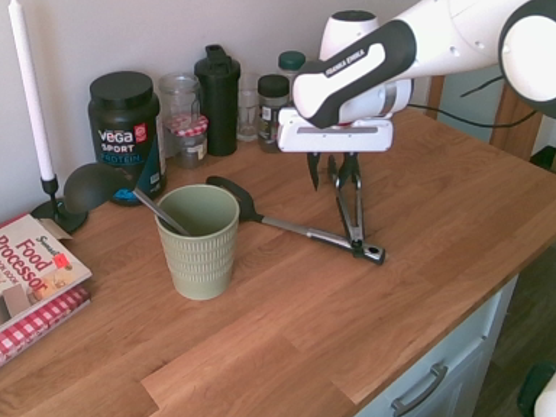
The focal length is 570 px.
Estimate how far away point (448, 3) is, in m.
0.604
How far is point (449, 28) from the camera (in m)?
0.606
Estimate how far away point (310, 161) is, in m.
1.030
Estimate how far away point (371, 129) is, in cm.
98.7
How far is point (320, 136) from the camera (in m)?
0.991
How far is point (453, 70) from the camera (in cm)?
64.2
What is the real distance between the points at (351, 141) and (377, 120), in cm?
6.1
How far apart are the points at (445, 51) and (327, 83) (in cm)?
17.6
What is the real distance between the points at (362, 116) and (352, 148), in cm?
19.2
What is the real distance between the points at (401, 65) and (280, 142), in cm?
37.4
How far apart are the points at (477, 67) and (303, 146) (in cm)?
41.0
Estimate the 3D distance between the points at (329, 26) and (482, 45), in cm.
32.5
